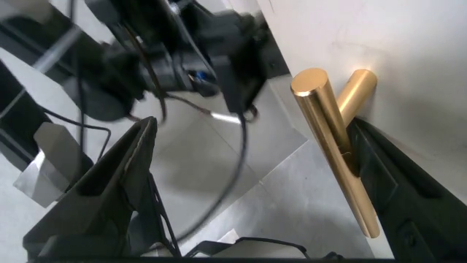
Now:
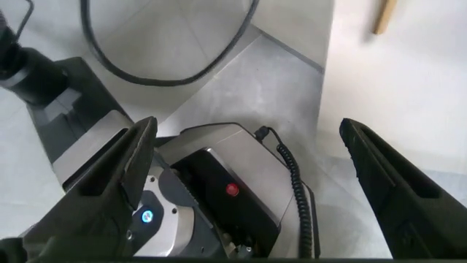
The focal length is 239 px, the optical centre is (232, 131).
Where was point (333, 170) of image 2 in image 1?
out of view
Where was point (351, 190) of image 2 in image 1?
out of view
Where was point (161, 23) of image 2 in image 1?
[195, 144]
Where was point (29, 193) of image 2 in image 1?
out of view
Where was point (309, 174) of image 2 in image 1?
out of view
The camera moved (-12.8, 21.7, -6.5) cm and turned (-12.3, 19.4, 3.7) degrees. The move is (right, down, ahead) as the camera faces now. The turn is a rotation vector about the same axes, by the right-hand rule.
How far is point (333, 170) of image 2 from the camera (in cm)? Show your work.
Match in image 1: out of view, so can't triangulate
Depth: about 73.6 cm
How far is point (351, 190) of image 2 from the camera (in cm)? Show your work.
Match in image 1: out of view, so can't triangulate
Depth: about 70.3 cm
